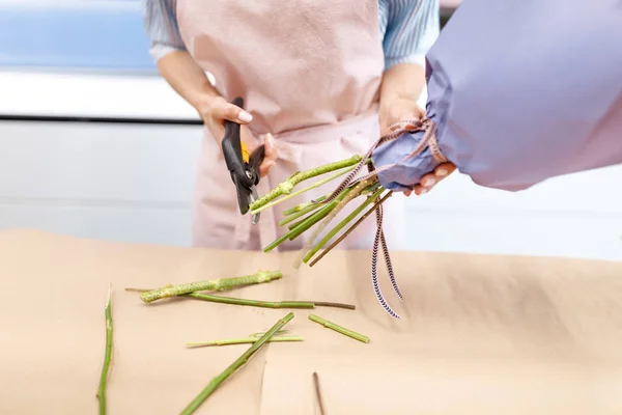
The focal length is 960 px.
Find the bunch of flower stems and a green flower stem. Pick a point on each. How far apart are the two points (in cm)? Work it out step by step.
Bunch of flower stems: pixel (320, 209), depth ~ 115.1 cm
Green flower stem: pixel (209, 285), depth ~ 118.5 cm
Gap across the image ~ 16.6 cm
Depth gap = 118.5 - 115.1 = 3.4 cm
Distance = sqrt(gap across the image**2 + depth gap**2) = sqrt(16.6**2 + 3.4**2) = 16.9 cm
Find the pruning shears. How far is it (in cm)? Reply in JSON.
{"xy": [243, 164], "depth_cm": 116.4}
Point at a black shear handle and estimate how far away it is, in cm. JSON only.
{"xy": [235, 151], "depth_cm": 117.4}
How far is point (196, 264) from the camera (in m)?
1.263
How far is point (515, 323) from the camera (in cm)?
112.2
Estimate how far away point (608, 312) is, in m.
1.144
